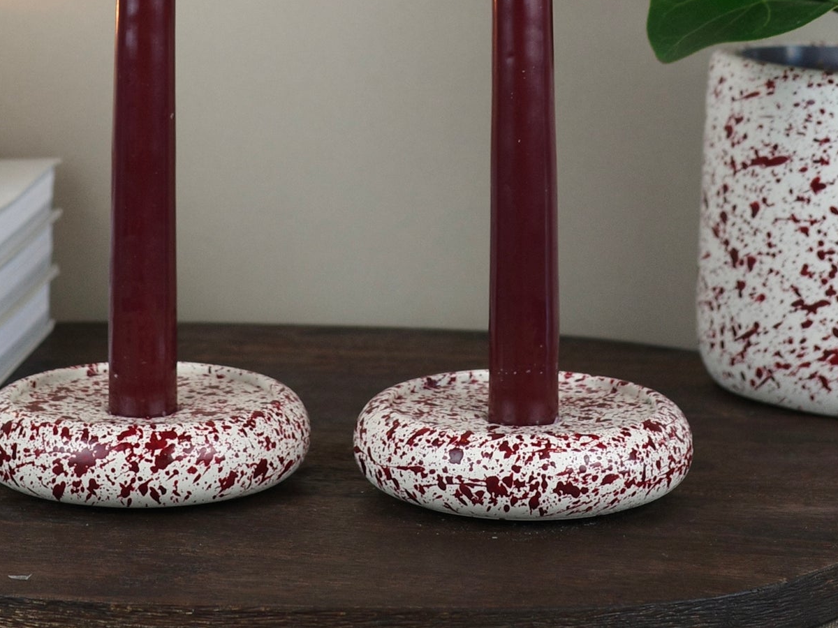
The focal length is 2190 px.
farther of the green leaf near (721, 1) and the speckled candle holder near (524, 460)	The green leaf.
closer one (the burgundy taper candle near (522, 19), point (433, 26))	The burgundy taper candle near (522, 19).
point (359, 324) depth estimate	89.4 cm.
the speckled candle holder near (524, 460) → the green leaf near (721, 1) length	19.3 cm.
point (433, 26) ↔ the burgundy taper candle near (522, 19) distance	21.9 cm.
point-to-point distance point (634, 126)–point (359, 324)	13.7 cm.
